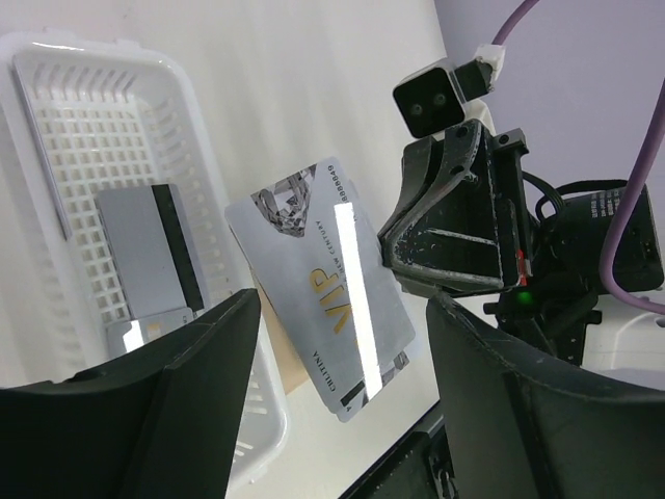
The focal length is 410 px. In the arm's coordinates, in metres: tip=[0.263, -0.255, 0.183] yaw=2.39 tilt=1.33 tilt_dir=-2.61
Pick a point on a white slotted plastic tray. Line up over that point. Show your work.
White slotted plastic tray: pixel (116, 113)
Spot straight below the gripper: (325, 305)
Offset right in the image ≈ -0.045 m
Offset up in the image ≈ 0.140 m
Image right, in the arm's axes = (cos(yaw), sin(yaw)) = (cos(2.39), sin(2.39)) = (-0.731, 0.683)
Image up, in the arm's axes = (-sin(yaw), cos(yaw)) = (-0.683, -0.731)
Move = offset right · image right + offset up · image up = -0.045 · (-0.731, 0.683) + 0.140 · (-0.683, -0.731) = (-0.063, -0.133) m
Goal = tip + move = (0.263, -0.255) + (-0.063, -0.133) = (0.200, -0.388) m
Distance to move = √((-0.063)² + (-0.133)²) = 0.147 m
Lined up before the move (within 0.02 m)? 0.147 ≥ 0.02, so no
